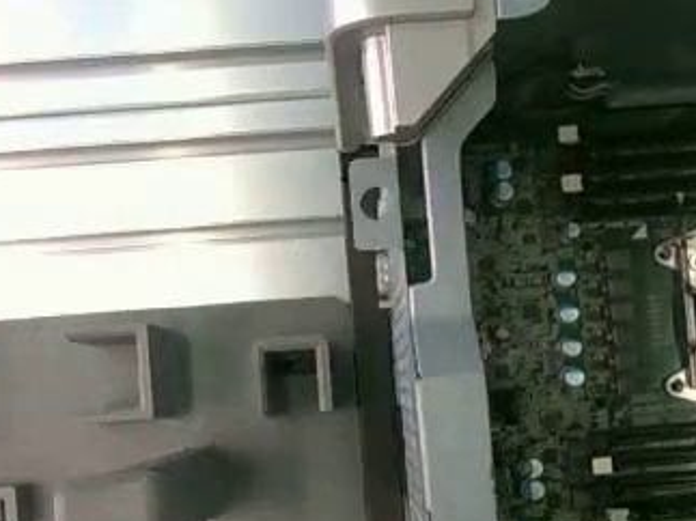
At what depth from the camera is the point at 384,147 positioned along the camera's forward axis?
229 mm

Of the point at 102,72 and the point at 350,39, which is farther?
the point at 102,72

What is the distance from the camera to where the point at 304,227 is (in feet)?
1.25

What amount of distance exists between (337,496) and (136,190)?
0.526ft

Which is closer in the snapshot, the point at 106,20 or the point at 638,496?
the point at 638,496

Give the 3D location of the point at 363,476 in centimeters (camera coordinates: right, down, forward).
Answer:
(0.6, 9.3, 35.8)

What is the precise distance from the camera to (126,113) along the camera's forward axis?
39.1cm

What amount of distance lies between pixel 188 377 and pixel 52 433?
0.06 m

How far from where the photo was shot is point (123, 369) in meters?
0.37

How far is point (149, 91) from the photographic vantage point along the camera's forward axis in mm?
392

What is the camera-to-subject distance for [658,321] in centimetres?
35.6

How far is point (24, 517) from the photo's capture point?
0.36 m

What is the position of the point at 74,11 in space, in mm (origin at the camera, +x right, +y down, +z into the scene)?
(-121, -110, 398)

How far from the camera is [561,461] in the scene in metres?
0.35

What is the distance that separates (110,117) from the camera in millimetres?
390

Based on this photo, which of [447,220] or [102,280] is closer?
[447,220]

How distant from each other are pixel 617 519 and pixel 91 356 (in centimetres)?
23.2

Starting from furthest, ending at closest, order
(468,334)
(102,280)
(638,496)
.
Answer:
(102,280), (638,496), (468,334)

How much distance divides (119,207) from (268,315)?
0.08m

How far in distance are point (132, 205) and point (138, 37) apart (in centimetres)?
7.6

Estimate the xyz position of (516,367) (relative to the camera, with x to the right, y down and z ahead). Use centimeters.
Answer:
(7.1, 4.5, 35.5)

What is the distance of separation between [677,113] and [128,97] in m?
0.24

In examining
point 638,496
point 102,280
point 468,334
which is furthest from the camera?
point 102,280
